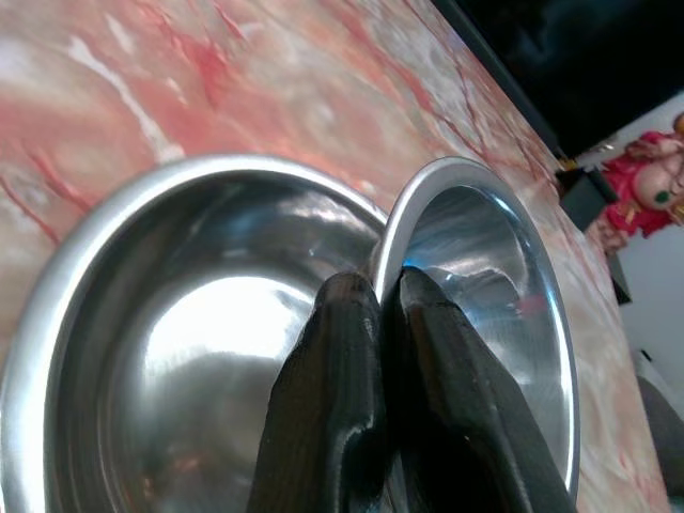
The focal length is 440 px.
Query: Identify whichever of the spot at pixel (635, 422) and the spot at pixel (398, 271) lies farther from the camera.
Result: The spot at pixel (635, 422)
Query: Depth estimate for the spot at pixel (440, 337), please. Answer in cm.
Result: ~7.0 cm
Query: Relative to the camera, is the spot at pixel (486, 78) nearer than the spot at pixel (372, 55)? (Y/N)
Result: N
Query: What is the distance between the camera and the spot at pixel (48, 273) in cm?
Result: ~10.0 cm
